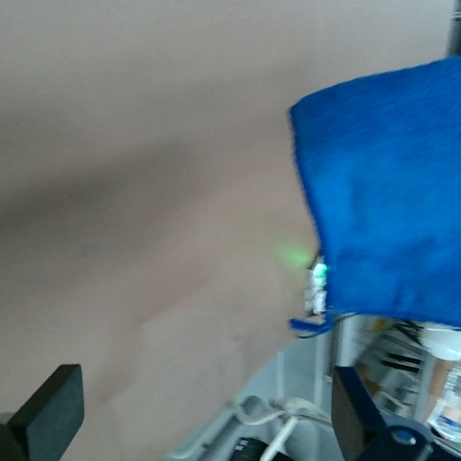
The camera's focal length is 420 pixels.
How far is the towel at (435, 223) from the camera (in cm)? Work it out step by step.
Real span ≈ 15.7 cm
Edges: (435, 62), (435, 321)
Span in pixels = 321 - 62 = 259 px
Depth = focal length · real span / span in pixels = 420 · 15.7 / 259 = 25.5 cm
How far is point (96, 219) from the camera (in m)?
0.59
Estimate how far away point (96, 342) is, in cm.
65.4
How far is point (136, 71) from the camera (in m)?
0.58
